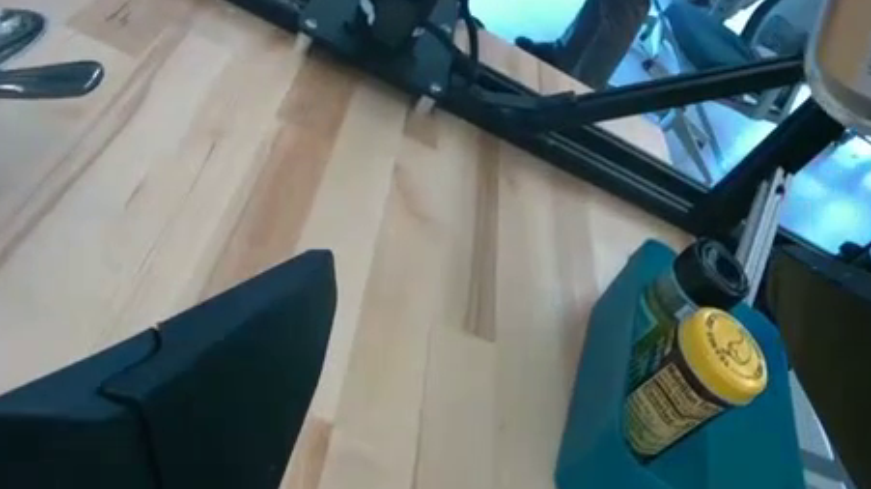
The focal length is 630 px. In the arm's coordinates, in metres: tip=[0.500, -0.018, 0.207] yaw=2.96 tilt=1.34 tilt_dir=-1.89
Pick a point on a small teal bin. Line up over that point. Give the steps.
Small teal bin: at (730, 468)
Where the gripper would land: below the image
Gap right in the image ≈ 0.261 m
Gap up in the image ≈ 0.131 m
Image right, in the arm's axes = (cos(yaw), sin(yaw)) = (cos(2.96), sin(2.96)) = (-0.984, 0.181)
Image up, in the arm's axes = (-sin(yaw), cos(yaw)) = (-0.181, -0.984)
Move = gap right × image right + gap up × image up = 0.261 × (-0.984, 0.181) + 0.131 × (-0.181, -0.984) = (-0.281, -0.082) m
New position = tip + move = (0.500, -0.018) + (-0.281, -0.082) = (0.219, -0.100) m
Length of the move = √((-0.281)² + (-0.082)²) = 0.293 m
Lined up already (within 0.02 m)? 0.293 ≥ 0.02, so no
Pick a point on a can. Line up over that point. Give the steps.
Can: at (705, 368)
Where the gripper would land: below the image
Gap right in the image ≈ 0.162 m
Gap up in the image ≈ 0.114 m
Image right, in the arm's axes = (cos(yaw), sin(yaw)) = (cos(2.96), sin(2.96)) = (-0.984, 0.181)
Image up, in the arm's axes = (-sin(yaw), cos(yaw)) = (-0.181, -0.984)
Move = gap right × image right + gap up × image up = 0.162 × (-0.984, 0.181) + 0.114 × (-0.181, -0.984) = (-0.180, -0.083) m
New position = tip + move = (0.500, -0.018) + (-0.180, -0.083) = (0.320, -0.101) m
Length of the move = √((-0.180)² + (-0.083)²) = 0.198 m
Lined up already (within 0.02 m)? 0.198 ≥ 0.02, so no
